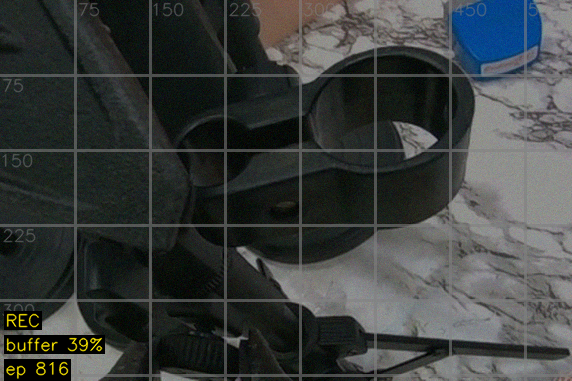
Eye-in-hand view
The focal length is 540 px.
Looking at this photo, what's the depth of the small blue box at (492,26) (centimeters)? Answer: It's 29.8 centimetres away.
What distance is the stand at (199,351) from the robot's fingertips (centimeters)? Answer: 1.9 centimetres from the fingertips.
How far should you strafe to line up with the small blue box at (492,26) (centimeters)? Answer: Looks like 15.3 centimetres to the right.
